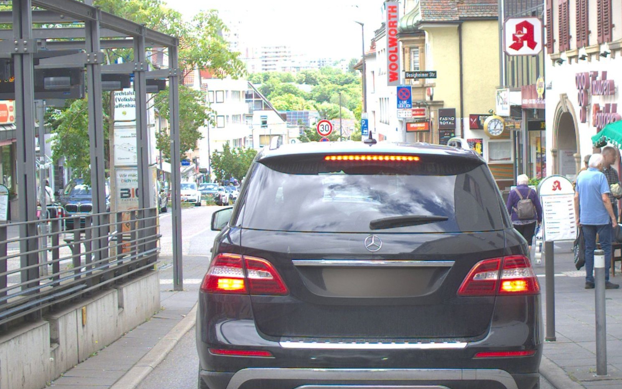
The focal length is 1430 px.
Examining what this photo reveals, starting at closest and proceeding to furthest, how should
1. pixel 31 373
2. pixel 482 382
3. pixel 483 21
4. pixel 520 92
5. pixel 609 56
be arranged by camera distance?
pixel 482 382 → pixel 31 373 → pixel 609 56 → pixel 520 92 → pixel 483 21

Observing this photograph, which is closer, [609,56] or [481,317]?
[481,317]

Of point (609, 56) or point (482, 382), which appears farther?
point (609, 56)

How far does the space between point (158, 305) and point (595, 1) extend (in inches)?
516

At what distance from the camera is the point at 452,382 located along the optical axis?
7.26 meters

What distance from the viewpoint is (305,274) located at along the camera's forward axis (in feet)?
24.2

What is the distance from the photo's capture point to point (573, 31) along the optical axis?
28.6 m

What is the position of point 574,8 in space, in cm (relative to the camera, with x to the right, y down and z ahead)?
(514, -360, 2779)

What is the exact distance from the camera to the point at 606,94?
24.4 metres

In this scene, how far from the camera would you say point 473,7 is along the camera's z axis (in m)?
56.9

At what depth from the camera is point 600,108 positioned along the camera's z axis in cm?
2547

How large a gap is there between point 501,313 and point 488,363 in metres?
0.27

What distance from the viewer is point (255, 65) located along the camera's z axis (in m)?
24.3

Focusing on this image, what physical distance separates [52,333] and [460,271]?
3.79 m

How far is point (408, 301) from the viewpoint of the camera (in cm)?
744

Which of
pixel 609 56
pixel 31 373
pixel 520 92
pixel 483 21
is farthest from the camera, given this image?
pixel 483 21

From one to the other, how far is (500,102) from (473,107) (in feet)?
3.58

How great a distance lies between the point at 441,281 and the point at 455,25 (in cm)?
4961

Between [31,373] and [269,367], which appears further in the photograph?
[31,373]

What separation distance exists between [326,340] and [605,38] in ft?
61.9

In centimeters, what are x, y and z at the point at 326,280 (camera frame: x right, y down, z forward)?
(8, 44, 738)

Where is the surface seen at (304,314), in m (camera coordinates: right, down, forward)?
(-0.03, 0.61, 7.36)

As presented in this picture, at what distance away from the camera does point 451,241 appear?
7.37 metres
